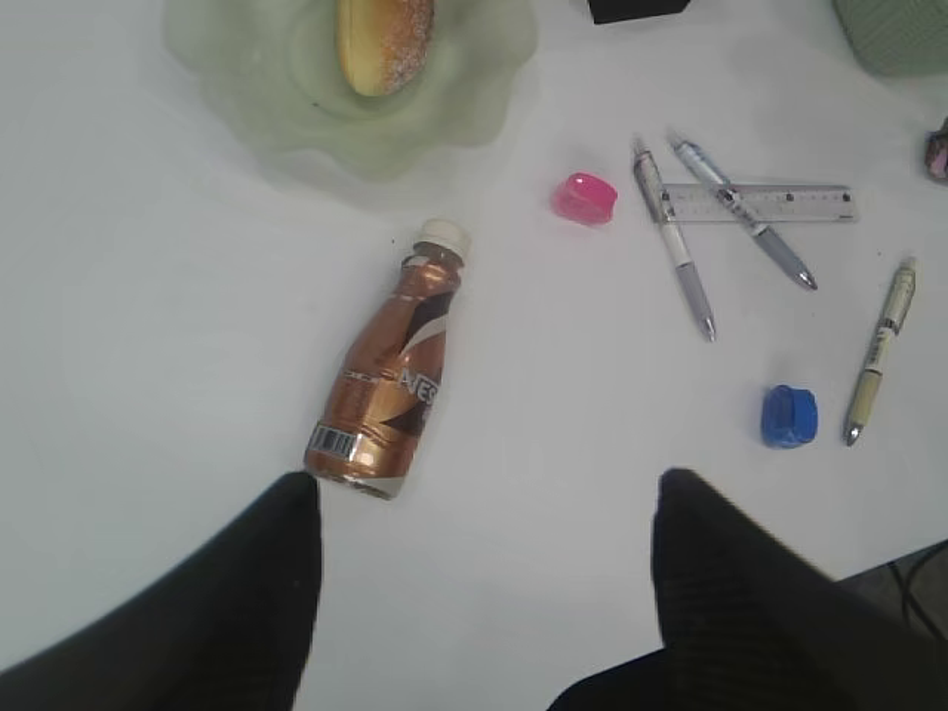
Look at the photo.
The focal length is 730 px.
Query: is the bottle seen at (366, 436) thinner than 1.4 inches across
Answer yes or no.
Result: no
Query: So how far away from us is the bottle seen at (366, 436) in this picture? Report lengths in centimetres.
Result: 39.1 centimetres
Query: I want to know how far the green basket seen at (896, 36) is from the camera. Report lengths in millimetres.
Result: 520 millimetres
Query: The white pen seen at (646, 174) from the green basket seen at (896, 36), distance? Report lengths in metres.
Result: 0.207 metres
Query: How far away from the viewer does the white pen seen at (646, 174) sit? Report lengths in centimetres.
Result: 50.4 centimetres
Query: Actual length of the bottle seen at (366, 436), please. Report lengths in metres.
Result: 0.163 metres
